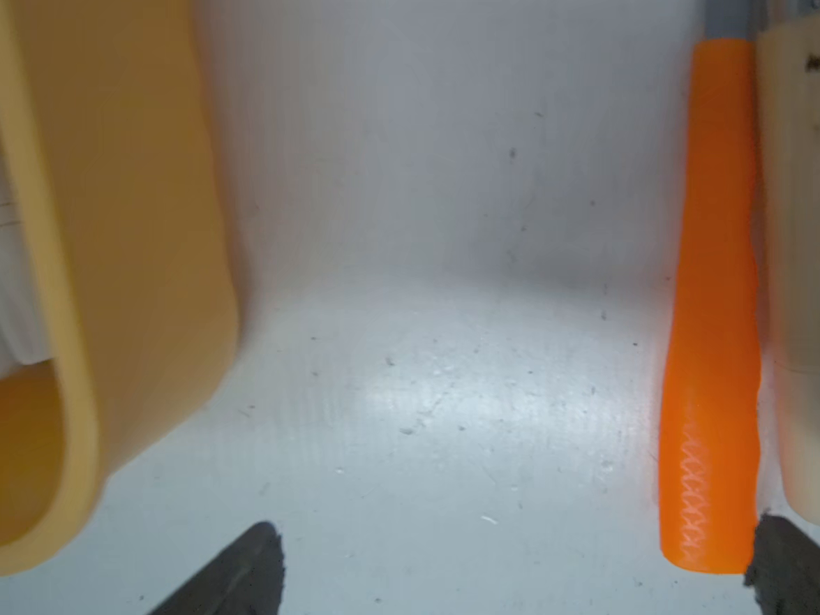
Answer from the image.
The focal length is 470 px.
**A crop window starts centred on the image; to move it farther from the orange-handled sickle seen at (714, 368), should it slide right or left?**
left

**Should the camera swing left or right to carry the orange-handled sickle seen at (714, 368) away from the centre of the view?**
left

